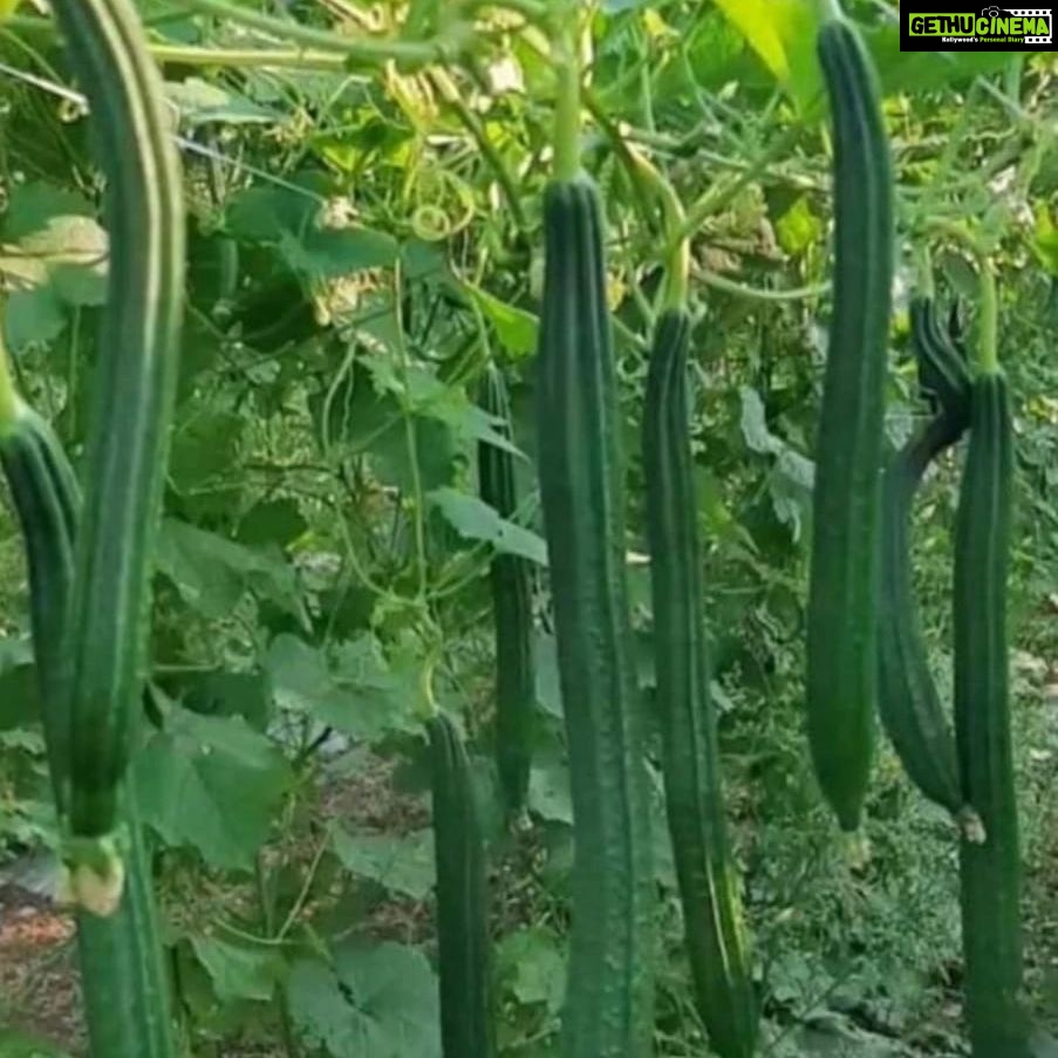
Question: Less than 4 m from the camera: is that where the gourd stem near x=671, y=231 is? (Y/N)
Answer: Y

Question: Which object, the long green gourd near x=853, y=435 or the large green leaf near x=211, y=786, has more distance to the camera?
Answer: The large green leaf

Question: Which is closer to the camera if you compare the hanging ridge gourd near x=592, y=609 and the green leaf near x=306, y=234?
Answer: The hanging ridge gourd

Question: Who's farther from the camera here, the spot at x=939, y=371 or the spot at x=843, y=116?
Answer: The spot at x=939, y=371

